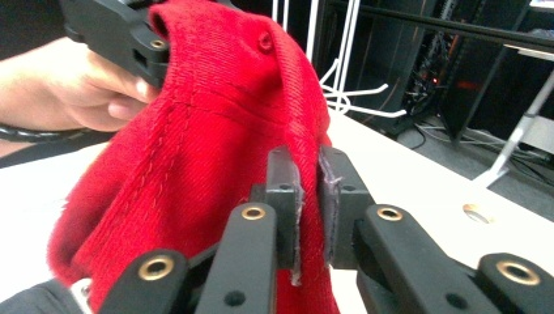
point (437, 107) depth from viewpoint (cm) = 209
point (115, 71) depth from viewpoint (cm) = 15
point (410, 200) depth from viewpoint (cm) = 50
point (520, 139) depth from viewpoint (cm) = 144
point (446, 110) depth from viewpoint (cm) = 196
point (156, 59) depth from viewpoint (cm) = 12
